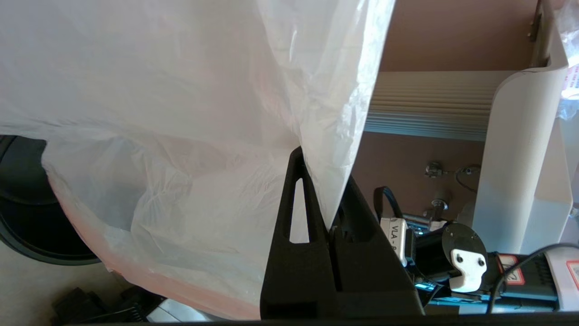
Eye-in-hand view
Which of these is closer to the viewer: the point at (531, 153) or the point at (117, 280)?
the point at (531, 153)
which of the point at (514, 133) and the point at (180, 313) does the camera see from farther away
the point at (180, 313)
Work out how far the point at (500, 147) is from the camera's viewpoint. Answer in m. Roughly is fine.
approximately 0.40 metres
